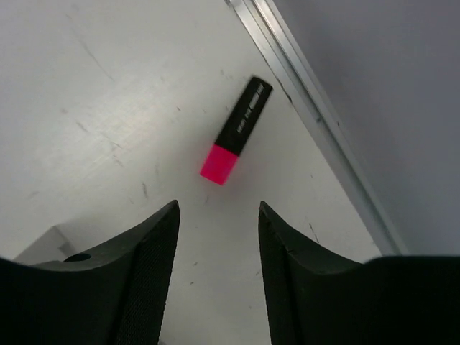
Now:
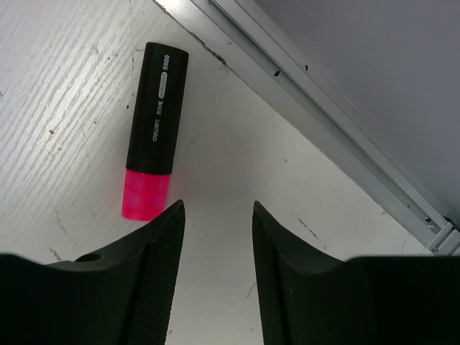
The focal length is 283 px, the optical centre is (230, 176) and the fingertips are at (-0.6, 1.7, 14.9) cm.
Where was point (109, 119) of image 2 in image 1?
[213, 112]
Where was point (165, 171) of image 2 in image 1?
[237, 152]
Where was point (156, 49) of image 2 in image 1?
[255, 80]
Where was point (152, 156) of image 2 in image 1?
[234, 139]
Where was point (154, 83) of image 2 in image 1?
[249, 98]
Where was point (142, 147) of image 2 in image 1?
[230, 133]
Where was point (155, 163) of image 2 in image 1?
[234, 144]
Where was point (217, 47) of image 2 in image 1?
[289, 91]
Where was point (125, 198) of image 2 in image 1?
[206, 162]
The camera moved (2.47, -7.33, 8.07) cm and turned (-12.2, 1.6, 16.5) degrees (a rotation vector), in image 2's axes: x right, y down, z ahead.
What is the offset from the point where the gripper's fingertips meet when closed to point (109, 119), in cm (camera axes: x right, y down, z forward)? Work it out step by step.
Match in image 1: (213, 112)
Lens distortion: small
With the camera's turn undone = (213, 112) rotated by (12.2, -1.6, -16.5) degrees = (176, 54)
Disparity in x = 176 - 109 = 67 px
Pixels from centre = 176 - 230 = -54 px
Depth = (focal length * move right - pixels from centre * move ahead) / disparity = (283 * 2.47 - (-54) * 8.07) / 67 = (699.01 - (-435.78)) / 67 = 1134.79 / 67 = 16.9 cm
Right of the camera = (x - centre x) * depth / focal length = (109 - 230) * 16.9 / 283 = -7.2 cm
Down from the camera = (y - centre y) * depth / focal length = (119 - 176) * 16.9 / 283 = -3.4 cm
Offset = (right, down, depth) - fingertips = (-7.2, -3.4, 16.9) - (-0.6, 1.7, 14.9) = (-6.6, -5.1, 2.0) cm
Would closing now pinch that exact spot? no
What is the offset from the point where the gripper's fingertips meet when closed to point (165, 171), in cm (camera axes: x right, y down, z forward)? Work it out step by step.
Match in image 1: (237, 152)
Lens distortion: small
With the camera's turn undone = (237, 152) rotated by (12.2, -1.6, -16.5) degrees = (213, 90)
Disparity in y = 90 - 171 = -81 px
Pixels from centre = 90 - 176 = -86 px
Depth = (focal length * move down - pixels from centre * move ahead) / disparity = (283 * (-7.33) - (-86) * 8.07) / (-81) = (-2074.39 - (-694.02)) / (-81) = -1380.37 / (-81) = 17.0 cm
Right of the camera = (x - centre x) * depth / focal length = (165 - 230) * 17.0 / 283 = -3.9 cm
Down from the camera = (y - centre y) * depth / focal length = (171 - 176) * 17.0 / 283 = -0.3 cm
Offset = (right, down, depth) - fingertips = (-3.9, -0.3, 17.0) - (-0.6, 1.7, 14.9) = (-3.3, -2.0, 2.1) cm
Would closing now pinch that exact spot? no
